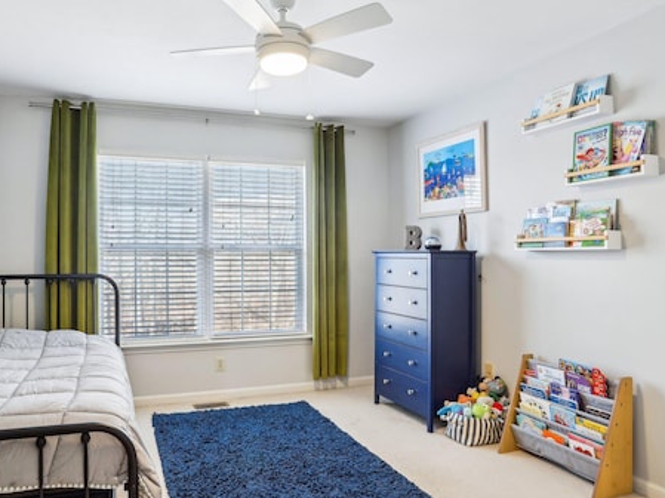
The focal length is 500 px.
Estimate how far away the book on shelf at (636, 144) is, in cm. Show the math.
Opposite edges: (632, 120), (632, 174)
Physical size: about 26.0 cm
Size in the image = 174 - 120 = 54 px
Depth = focal length * physical size / size in the image = 500 * 26.0 / 54 = 240.7 cm
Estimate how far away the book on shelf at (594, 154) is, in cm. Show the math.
Opposite edges: (591, 127), (591, 179)
Physical size: about 27.2 cm
Size in the image = 179 - 127 = 52 px
Depth = focal length * physical size / size in the image = 500 * 27.2 / 52 = 261.5 cm
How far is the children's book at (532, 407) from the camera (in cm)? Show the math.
Opposite edges: (518, 401), (549, 411)
Physical size: about 18.0 cm
Size in the image = sqrt((549 - 518)^2 + (411 - 401)^2) = 33 px
Depth = focal length * physical size / size in the image = 500 * 18.0 / 33 = 272.7 cm
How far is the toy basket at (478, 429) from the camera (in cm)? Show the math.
Opposite edges: (444, 430), (501, 431)
Physical size: about 35.1 cm
Size in the image = sqrt((501 - 444)^2 + (431 - 430)^2) = 57 px
Depth = focal length * physical size / size in the image = 500 * 35.1 / 57 = 307.9 cm
